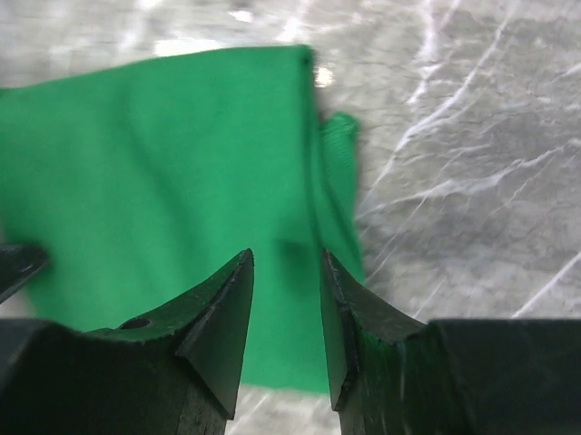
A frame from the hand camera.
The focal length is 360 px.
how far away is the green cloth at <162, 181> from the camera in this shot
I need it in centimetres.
18.3 centimetres.
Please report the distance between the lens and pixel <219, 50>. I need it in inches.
6.8 inches.
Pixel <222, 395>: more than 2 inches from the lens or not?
Yes.
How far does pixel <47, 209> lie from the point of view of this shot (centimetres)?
19.4 centimetres.
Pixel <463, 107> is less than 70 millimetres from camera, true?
No.
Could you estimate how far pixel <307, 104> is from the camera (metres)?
0.167 metres.
